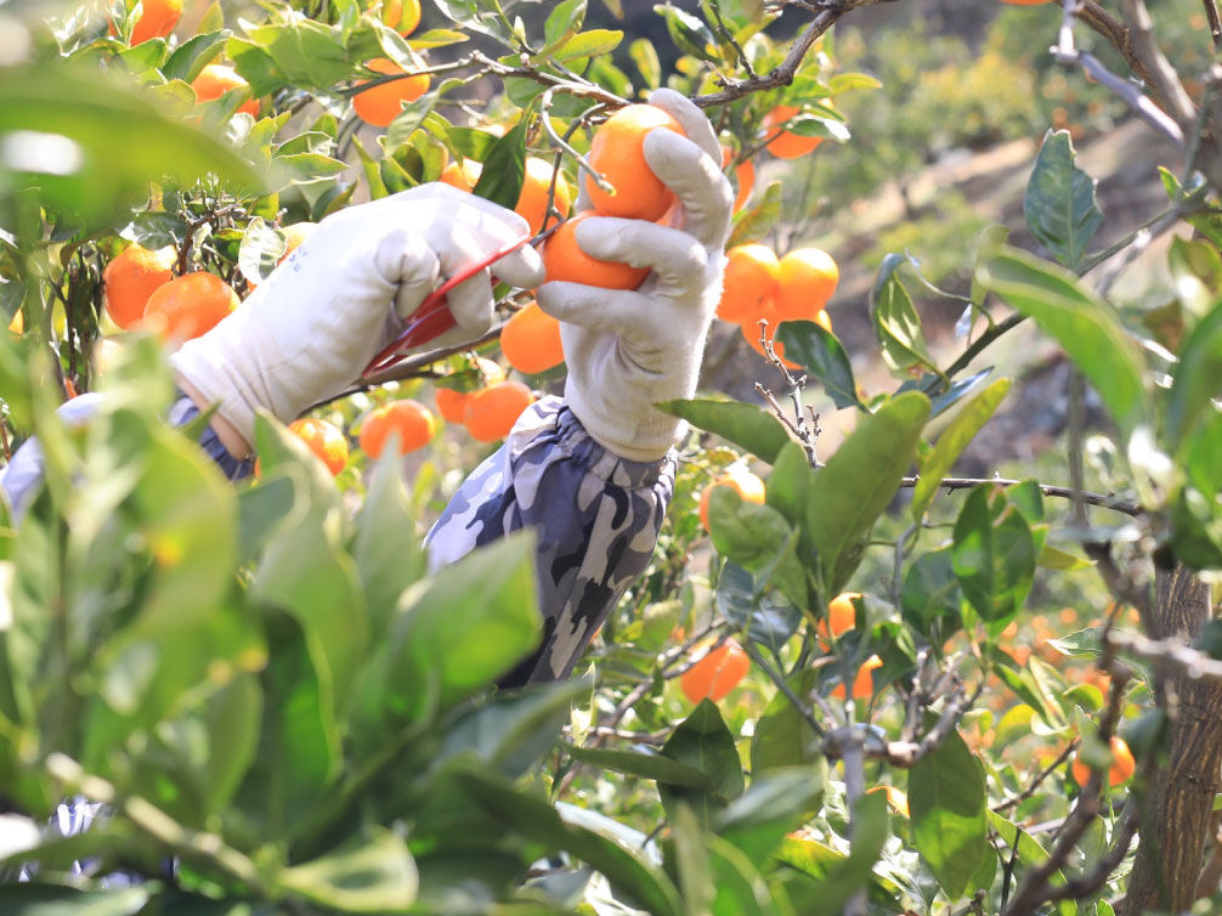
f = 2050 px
What's the minimum gripper opening that fits around the red handle of shears?
Answer: approx. 0.7 in
wondering how long the red handle of shears is
Answer: approx. 4.8 in
The red handle of shears is how far from the camera?
Answer: approx. 37.9 in
How far is the red handle of shears located at (439, 310) located from the white work glove located at (352, 300)?
Answer: approx. 1.7 in
